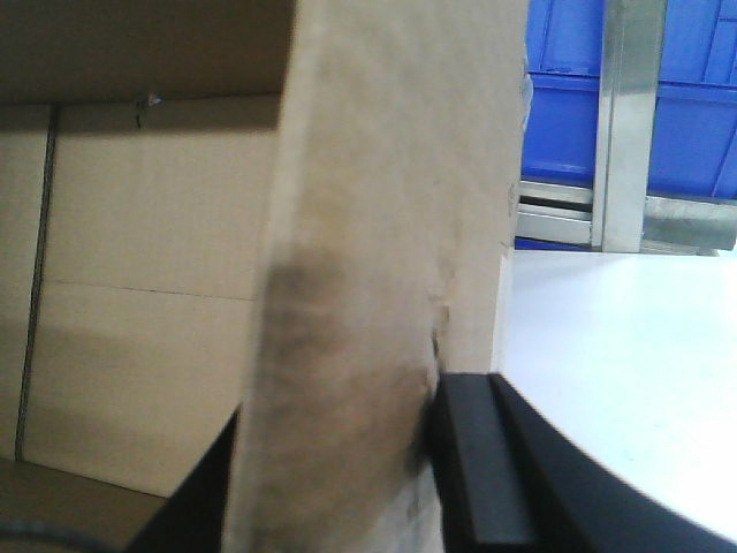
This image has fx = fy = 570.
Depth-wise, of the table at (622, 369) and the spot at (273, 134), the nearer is the spot at (273, 134).
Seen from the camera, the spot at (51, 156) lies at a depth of 41.4 cm.
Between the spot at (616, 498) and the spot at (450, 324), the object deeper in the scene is the spot at (450, 324).
